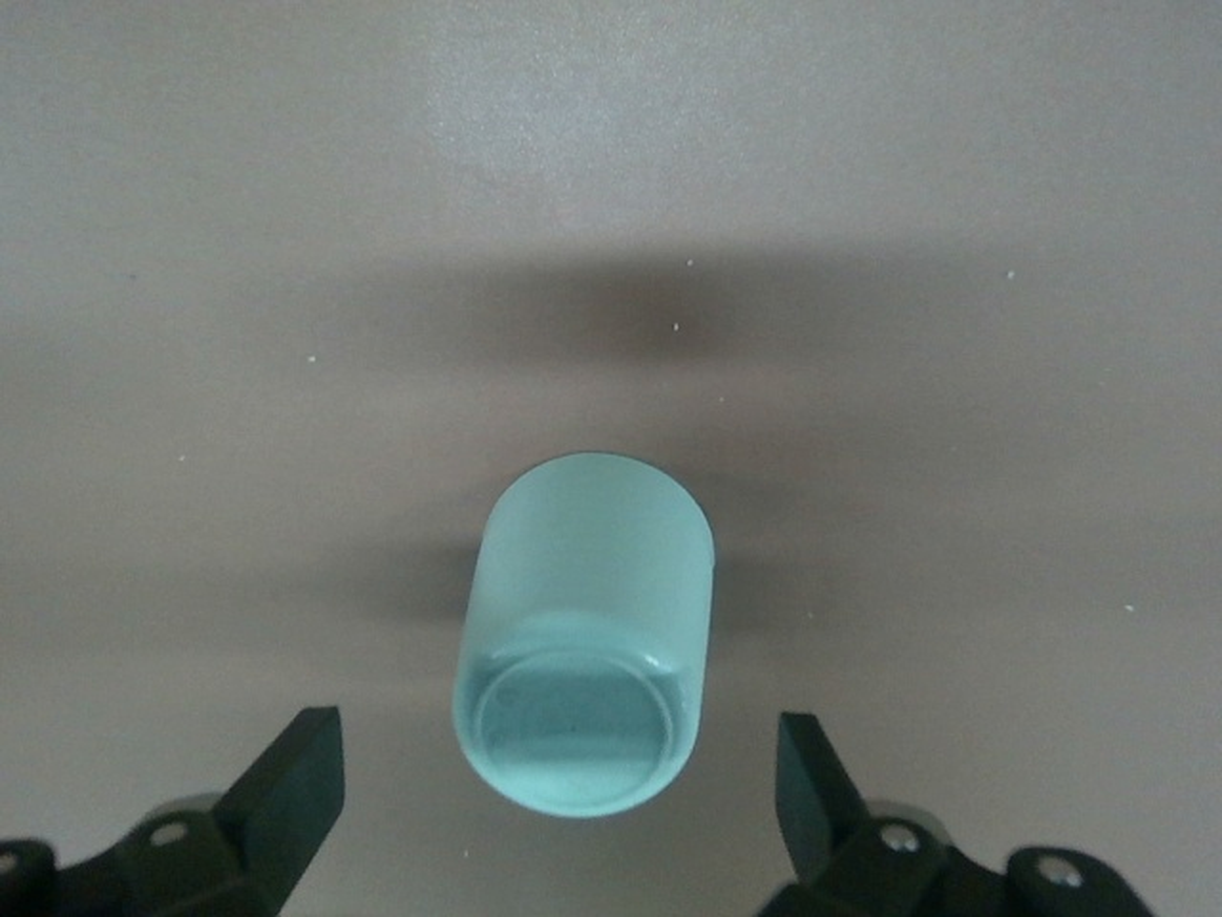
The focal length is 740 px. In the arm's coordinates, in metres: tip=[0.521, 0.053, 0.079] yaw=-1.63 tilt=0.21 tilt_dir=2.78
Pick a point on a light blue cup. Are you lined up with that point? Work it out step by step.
Light blue cup: at (579, 682)
Where the gripper would land: (567, 730)
Offset right in the image ≈ 0.003 m
Offset up in the image ≈ 0.013 m
Image right, in the arm's axes = (cos(yaw), sin(yaw)) = (cos(-1.63), sin(-1.63)) = (-0.059, -0.998)
Image up, in the arm's axes = (-sin(yaw), cos(yaw)) = (0.998, -0.059)
Move = offset right × image right + offset up × image up = 0.003 × (-0.059, -0.998) + 0.013 × (0.998, -0.059) = (0.013, -0.004) m
New position = tip + move = (0.521, 0.053) + (0.013, -0.004) = (0.534, 0.049) m
Distance to move = √(0.013² + (-0.004)²) = 0.014 m
Lined up (within 0.02 m)? 0.014 < 0.02, so yes
